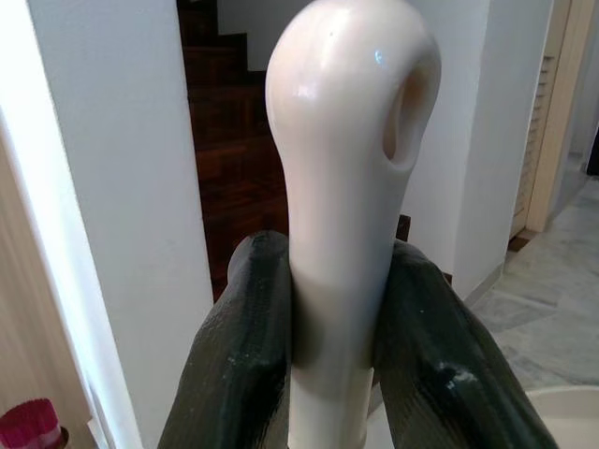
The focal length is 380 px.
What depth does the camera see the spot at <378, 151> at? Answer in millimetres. 61
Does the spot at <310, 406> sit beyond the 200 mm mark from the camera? no
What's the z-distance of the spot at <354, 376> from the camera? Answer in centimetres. 8.2
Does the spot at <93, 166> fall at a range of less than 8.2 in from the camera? no
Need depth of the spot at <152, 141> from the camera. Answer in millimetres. 435
